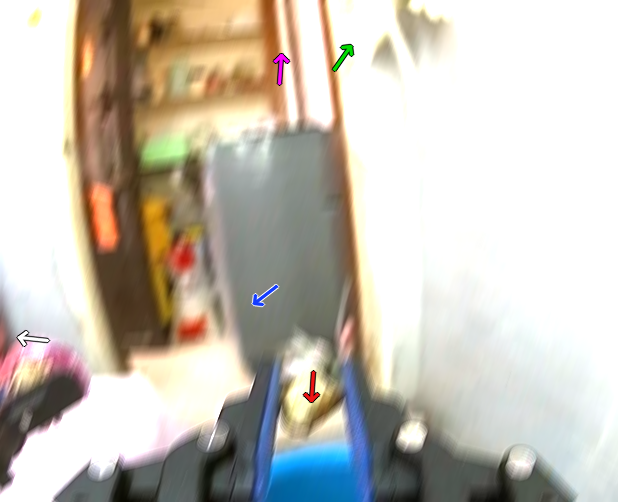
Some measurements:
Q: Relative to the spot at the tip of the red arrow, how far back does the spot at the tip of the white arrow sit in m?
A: 0.566 m.
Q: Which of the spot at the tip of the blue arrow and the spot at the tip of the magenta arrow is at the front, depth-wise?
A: The spot at the tip of the blue arrow.
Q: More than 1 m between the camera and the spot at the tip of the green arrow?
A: No.
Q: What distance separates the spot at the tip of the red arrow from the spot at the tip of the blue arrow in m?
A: 1.139 m.
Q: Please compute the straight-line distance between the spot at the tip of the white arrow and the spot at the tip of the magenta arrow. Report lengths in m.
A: 1.898 m.
